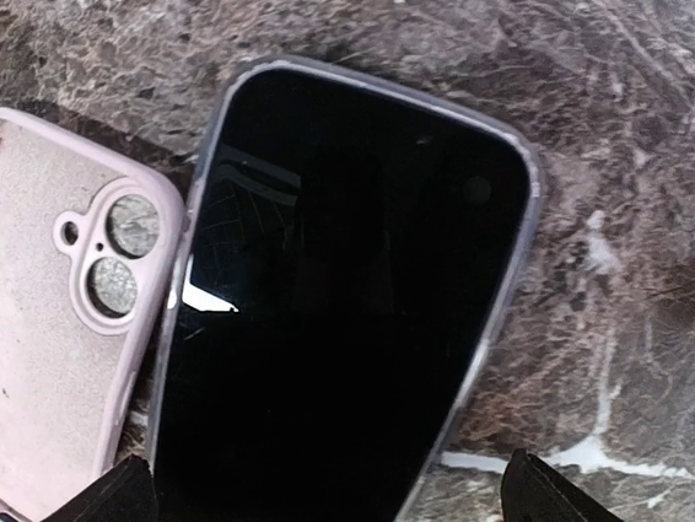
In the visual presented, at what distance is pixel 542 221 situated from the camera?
101mm

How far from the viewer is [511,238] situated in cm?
9.1

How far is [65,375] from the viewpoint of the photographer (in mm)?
104

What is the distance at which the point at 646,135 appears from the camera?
9.8 centimetres

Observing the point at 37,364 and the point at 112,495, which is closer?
the point at 112,495

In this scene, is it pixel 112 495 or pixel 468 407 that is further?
pixel 468 407

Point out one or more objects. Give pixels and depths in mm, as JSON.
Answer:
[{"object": "pink phone case", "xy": [39, 333], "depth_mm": 101}]

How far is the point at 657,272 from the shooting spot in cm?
10.4

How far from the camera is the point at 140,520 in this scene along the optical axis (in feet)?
0.267

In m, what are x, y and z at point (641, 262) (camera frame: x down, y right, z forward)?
(0.000, 0.087, 0.104)

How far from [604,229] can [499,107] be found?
4.5 centimetres

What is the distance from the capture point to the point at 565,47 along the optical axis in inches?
3.68

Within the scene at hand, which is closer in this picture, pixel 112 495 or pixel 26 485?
pixel 112 495

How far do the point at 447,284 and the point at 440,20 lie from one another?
6.5 cm

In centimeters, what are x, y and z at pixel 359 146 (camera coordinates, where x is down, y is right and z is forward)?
(-2.4, 0.3, 8.7)

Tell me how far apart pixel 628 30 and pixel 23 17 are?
180mm

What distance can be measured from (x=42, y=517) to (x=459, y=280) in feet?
0.574

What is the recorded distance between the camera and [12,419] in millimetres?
106
